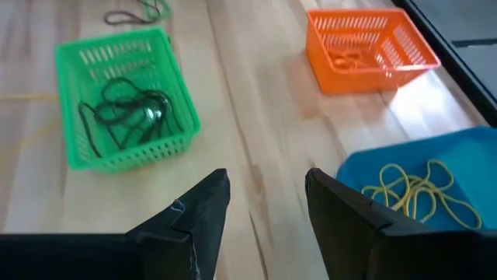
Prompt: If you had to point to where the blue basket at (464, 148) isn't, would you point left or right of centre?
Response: left

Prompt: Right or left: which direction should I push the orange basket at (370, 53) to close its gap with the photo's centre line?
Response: left

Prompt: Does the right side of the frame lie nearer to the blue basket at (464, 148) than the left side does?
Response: yes

